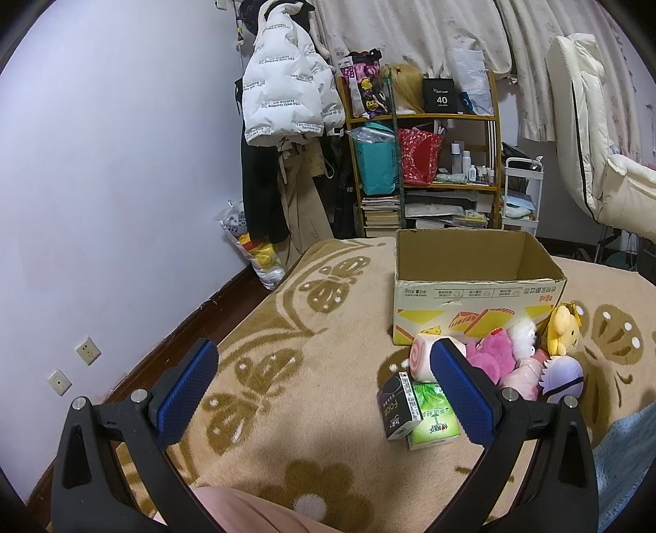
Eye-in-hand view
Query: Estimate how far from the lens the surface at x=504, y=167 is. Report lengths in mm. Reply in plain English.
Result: From the lens, the surface at x=504, y=167 is about 822 mm away.
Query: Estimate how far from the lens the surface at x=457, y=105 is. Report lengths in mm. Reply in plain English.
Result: From the lens, the surface at x=457, y=105 is about 815 mm away.
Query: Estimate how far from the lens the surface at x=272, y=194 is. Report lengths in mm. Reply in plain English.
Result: From the lens, the surface at x=272, y=194 is about 1057 mm away.
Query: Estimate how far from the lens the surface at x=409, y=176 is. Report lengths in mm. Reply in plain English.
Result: From the lens, the surface at x=409, y=176 is about 1039 mm away.
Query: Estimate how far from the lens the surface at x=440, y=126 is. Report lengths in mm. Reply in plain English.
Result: From the lens, the surface at x=440, y=126 is about 897 mm away.
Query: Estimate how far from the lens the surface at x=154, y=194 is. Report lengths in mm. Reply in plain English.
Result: From the lens, the surface at x=154, y=194 is about 846 mm away.
